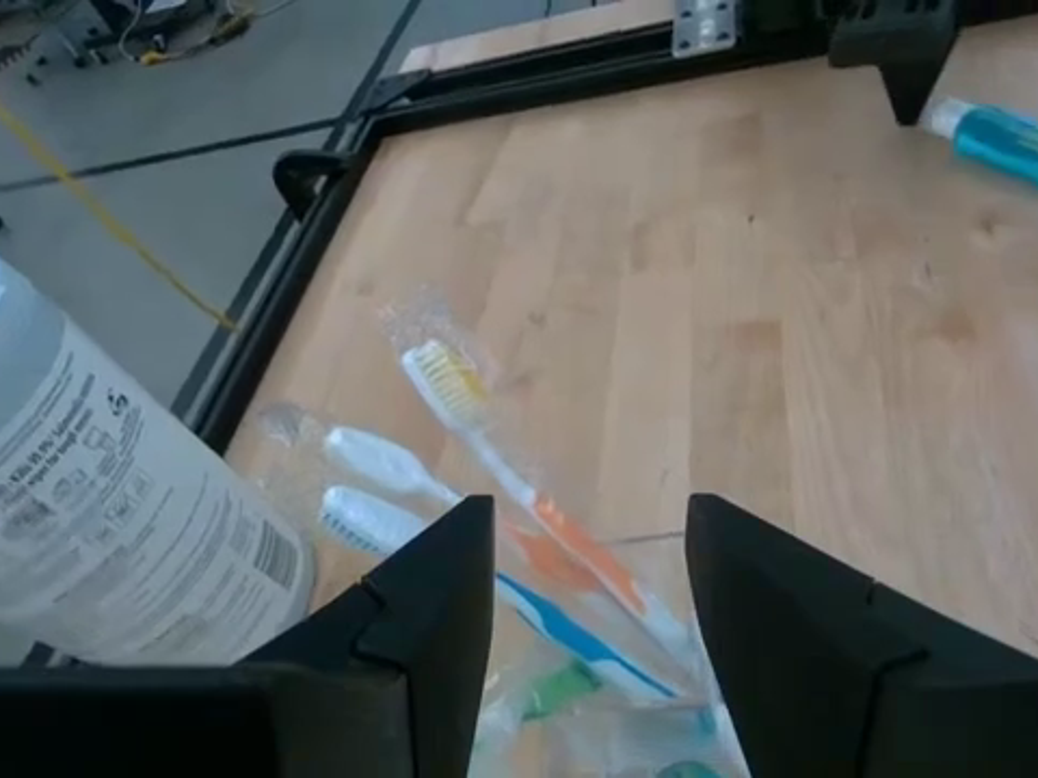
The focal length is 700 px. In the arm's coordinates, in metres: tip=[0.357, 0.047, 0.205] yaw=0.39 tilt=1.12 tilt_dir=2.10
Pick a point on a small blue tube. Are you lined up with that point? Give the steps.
Small blue tube: at (1023, 148)
Going straight down, the gripper lands: below the image
Error right in the image ≈ 0.237 m
Error up in the image ≈ 0.314 m
Image right, in the arm's axes = (cos(yaw), sin(yaw)) = (cos(0.39), sin(0.39)) = (0.925, 0.380)
Image up, in the arm's axes = (-sin(yaw), cos(yaw)) = (-0.380, 0.925)
Move = error right × image right + error up × image up = 0.237 × (0.925, 0.380) + 0.314 × (-0.380, 0.925) = (0.100, 0.381) m
New position = tip + move = (0.357, 0.047) + (0.100, 0.381) = (0.457, 0.428) m
Distance to move = √(0.100² + 0.381²) = 0.394 m
Lined up (within 0.02 m)? 0.394 ≥ 0.02, so no
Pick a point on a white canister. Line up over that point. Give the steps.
White canister: at (29, 493)
Going straight down, the gripper lands: below the image
Error right in the image ≈ -0.197 m
Error up in the image ≈ 0.075 m
Image right, in the arm's axes = (cos(yaw), sin(yaw)) = (cos(0.39), sin(0.39)) = (0.925, 0.380)
Image up, in the arm's axes = (-sin(yaw), cos(yaw)) = (-0.380, 0.925)
Move = error right × image right + error up × image up = -0.197 × (0.925, 0.380) + 0.075 × (-0.380, 0.925) = (-0.211, -0.005) m
New position = tip + move = (0.357, 0.047) + (-0.211, -0.005) = (0.146, 0.042) m
Distance to move = √((-0.211)² + (-0.005)²) = 0.211 m
Already lined up (within 0.02 m)? 0.211 ≥ 0.02, so no
